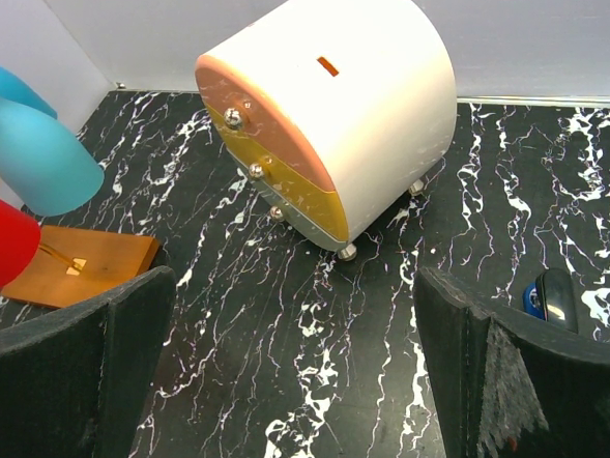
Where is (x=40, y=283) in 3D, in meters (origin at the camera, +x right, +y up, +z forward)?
(-0.374, -0.077, 0.581)

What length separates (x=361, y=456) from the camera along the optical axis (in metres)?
0.388

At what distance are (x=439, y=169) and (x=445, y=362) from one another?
46.6 cm

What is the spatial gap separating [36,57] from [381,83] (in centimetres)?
69.7

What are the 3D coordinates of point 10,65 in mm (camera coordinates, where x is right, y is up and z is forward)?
(-499, 277, 697)

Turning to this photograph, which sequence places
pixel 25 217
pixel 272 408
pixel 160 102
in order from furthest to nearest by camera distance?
pixel 160 102, pixel 272 408, pixel 25 217

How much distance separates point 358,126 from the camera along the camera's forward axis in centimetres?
33.8

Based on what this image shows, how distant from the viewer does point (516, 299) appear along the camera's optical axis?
429 millimetres

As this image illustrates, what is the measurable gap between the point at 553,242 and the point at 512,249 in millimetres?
46

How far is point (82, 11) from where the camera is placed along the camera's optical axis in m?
0.733

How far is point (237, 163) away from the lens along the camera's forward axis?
52.2cm

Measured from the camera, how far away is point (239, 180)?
62.1cm

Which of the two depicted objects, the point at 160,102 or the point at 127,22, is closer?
the point at 127,22

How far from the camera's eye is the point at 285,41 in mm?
346

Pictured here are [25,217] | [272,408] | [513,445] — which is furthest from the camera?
[272,408]

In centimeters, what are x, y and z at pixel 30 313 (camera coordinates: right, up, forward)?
(-38.9, -12.0, 58.2)

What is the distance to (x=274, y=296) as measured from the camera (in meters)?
0.502

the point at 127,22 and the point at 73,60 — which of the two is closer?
the point at 127,22

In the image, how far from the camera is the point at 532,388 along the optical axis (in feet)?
0.235

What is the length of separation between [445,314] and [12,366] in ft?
0.329

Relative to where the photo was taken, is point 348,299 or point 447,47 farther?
point 447,47

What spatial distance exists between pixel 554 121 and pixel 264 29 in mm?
415

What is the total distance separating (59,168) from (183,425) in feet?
0.974
